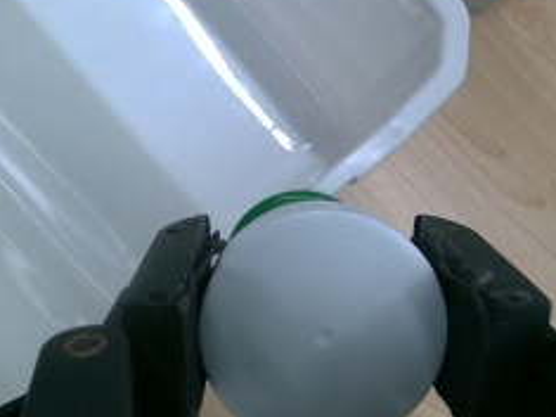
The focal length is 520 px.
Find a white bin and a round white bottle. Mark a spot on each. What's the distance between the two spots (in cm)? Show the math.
White bin: pixel (8, 124), depth ≈ 25.4 cm
Round white bottle: pixel (322, 325), depth ≈ 8.2 cm
Offset in the image plane ≈ 15.4 cm
Depth offset = 25.4 - 8.2 = 17.2 cm
Distance = √(offset in the image plane² + depth offset²) = √(15.4² + 17.2²) = 23.1 cm
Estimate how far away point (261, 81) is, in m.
0.257
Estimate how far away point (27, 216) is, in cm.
25.5
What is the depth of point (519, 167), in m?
0.265
